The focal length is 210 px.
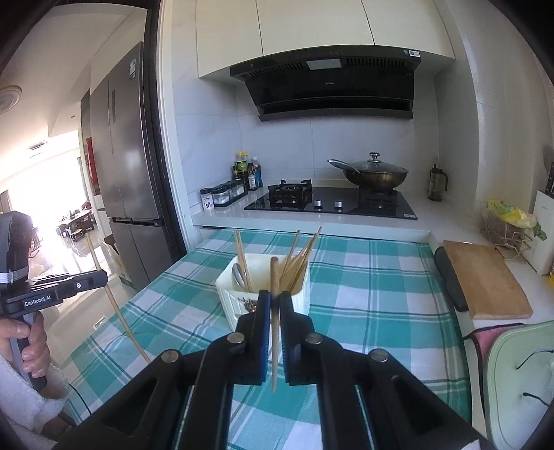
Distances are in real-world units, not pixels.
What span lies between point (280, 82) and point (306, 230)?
78.1 cm

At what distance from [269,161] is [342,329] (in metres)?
1.14

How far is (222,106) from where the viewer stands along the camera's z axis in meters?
1.06

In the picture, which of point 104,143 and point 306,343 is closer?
point 306,343

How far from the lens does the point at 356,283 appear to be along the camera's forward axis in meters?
0.51

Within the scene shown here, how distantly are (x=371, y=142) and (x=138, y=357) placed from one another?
1342 millimetres

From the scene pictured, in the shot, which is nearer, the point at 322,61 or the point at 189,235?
the point at 322,61

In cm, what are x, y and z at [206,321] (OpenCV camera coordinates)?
(-15.4, 18.6, 44.5)

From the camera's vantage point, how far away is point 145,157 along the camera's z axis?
2.806ft

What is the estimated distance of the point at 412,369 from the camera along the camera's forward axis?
0.864ft

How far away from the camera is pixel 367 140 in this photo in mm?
1018

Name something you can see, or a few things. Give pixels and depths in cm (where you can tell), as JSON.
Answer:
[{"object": "lidded wok", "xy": [376, 173], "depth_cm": 74.3}, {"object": "wooden cutting board", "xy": [485, 280]}, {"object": "black gas hob", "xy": [329, 203], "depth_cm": 91.2}, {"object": "spoon", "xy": [238, 275], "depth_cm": 43.3}]

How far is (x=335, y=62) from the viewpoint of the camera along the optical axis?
669 mm

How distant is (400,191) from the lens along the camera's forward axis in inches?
41.46

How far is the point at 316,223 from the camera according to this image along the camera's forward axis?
75.2 cm

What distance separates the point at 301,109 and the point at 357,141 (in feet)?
1.18

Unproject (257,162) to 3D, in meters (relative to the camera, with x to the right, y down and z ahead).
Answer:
(-0.101, -0.496, 1.305)

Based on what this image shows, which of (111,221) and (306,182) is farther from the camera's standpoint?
(111,221)
